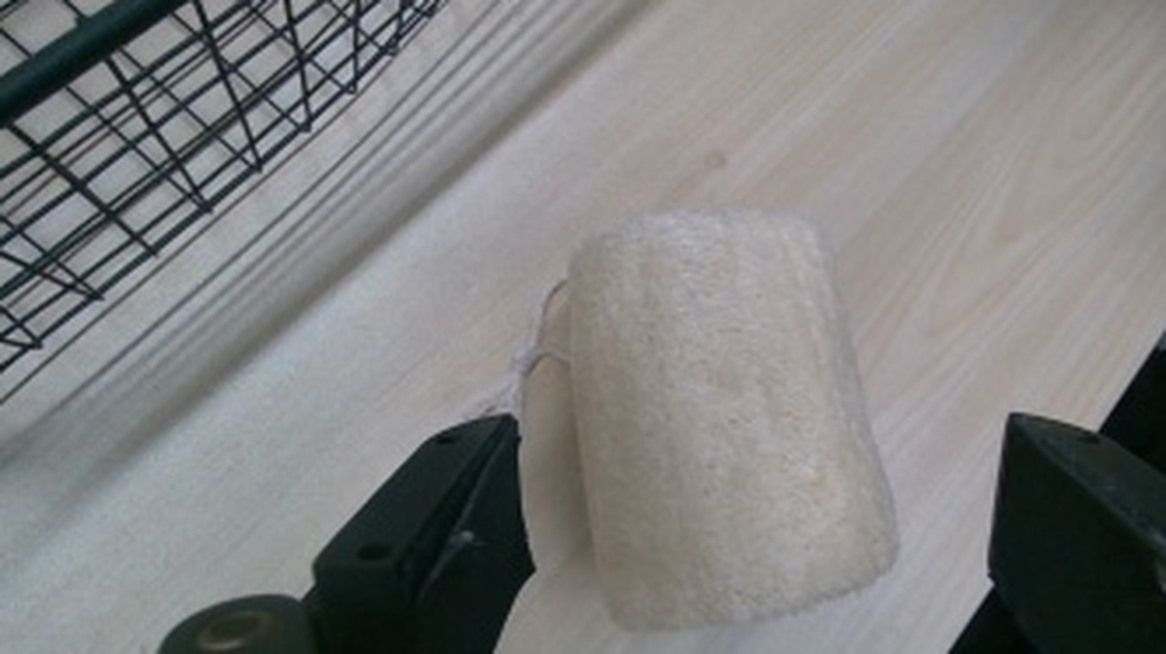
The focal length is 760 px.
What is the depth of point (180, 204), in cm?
15.5
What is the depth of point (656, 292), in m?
0.139
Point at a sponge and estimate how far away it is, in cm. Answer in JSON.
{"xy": [726, 431], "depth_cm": 13.8}
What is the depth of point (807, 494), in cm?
13.7
